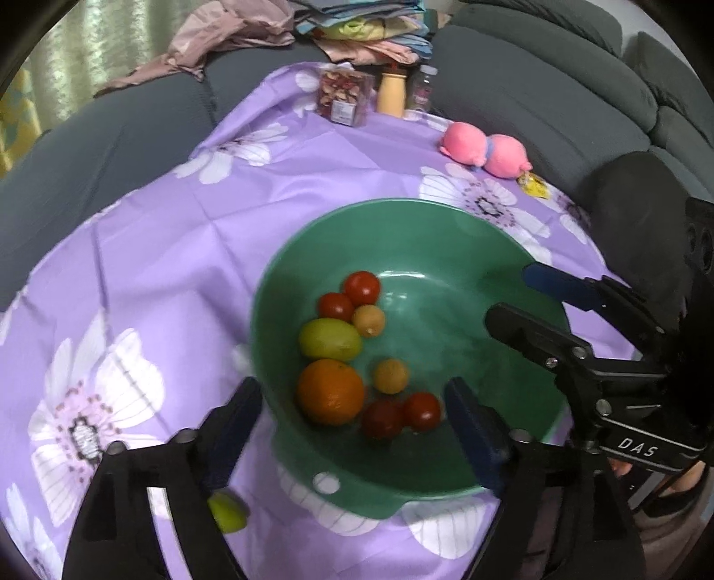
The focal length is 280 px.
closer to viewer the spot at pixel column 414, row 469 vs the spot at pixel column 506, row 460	The spot at pixel column 506, row 460
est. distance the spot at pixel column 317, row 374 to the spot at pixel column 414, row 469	8.5cm
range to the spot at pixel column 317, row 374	16.2cm
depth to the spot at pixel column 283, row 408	12.8cm
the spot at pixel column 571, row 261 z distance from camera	32.6cm
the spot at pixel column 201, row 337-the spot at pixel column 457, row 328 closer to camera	The spot at pixel column 201, row 337
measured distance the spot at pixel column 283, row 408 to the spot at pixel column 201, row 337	10.1cm
